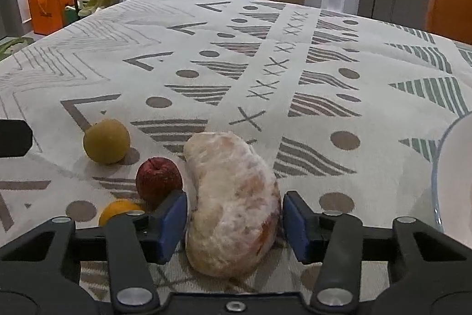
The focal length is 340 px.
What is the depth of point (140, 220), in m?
0.093
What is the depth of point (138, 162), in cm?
19.4
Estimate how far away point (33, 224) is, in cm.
15.3
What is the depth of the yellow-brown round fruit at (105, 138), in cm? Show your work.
Real size: about 2.6 cm
Edge pixels: (97, 122), (117, 163)
Apparent size = sqrt((117 - 97)^2 + (163 - 122)^2) = 46 px
Depth = focal length * real size / apparent size = 340 * 2.6 / 46 = 19.2 cm
